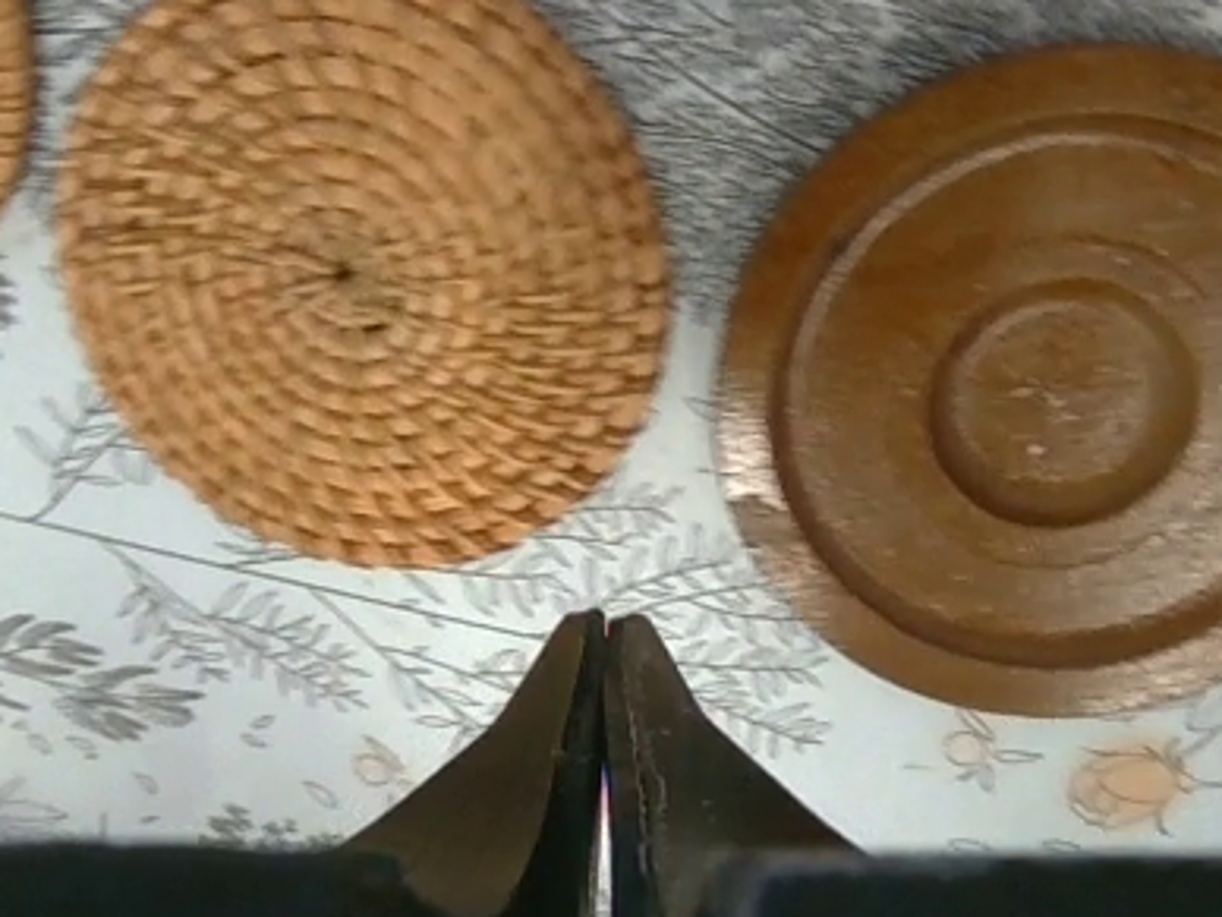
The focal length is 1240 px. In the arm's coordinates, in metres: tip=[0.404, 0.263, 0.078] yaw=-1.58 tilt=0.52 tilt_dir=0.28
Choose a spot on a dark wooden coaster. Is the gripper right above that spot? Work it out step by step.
Dark wooden coaster: at (1088, 363)
Spot straight below the gripper: (677, 447)
Error right in the image ≈ 0.064 m
Error up in the image ≈ 0.021 m
Image right, in the arm's axes = (cos(yaw), sin(yaw)) = (cos(-1.58), sin(-1.58)) = (-0.009, -1.000)
Image up, in the arm's axes = (-sin(yaw), cos(yaw)) = (1.000, -0.009)
Move = error right · image right + error up · image up = 0.064 · (-0.009, -1.000) + 0.021 · (1.000, -0.009) = (0.020, -0.064) m
Goal = tip + move = (0.404, 0.263) + (0.020, -0.064) = (0.424, 0.199) m
Length of the move = √(0.020² + (-0.064)²) = 0.067 m
Lined up (within 0.02 m)? 0.067 ≥ 0.02, so no
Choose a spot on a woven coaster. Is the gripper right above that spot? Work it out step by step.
Woven coaster: at (366, 244)
Spot straight below the gripper: (677, 447)
Error right in the image ≈ -0.051 m
Error up in the image ≈ 0.035 m
Image right, in the arm's axes = (cos(yaw), sin(yaw)) = (cos(-1.58), sin(-1.58)) = (-0.009, -1.000)
Image up, in the arm's axes = (-sin(yaw), cos(yaw)) = (1.000, -0.009)
Move = error right · image right + error up · image up = -0.051 · (-0.009, -1.000) + 0.035 · (1.000, -0.009) = (0.035, 0.051) m
Goal = tip + move = (0.404, 0.263) + (0.035, 0.051) = (0.439, 0.314) m
Length of the move = √(0.035² + 0.051²) = 0.062 m
Lined up (within 0.02 m)? 0.062 ≥ 0.02, so no
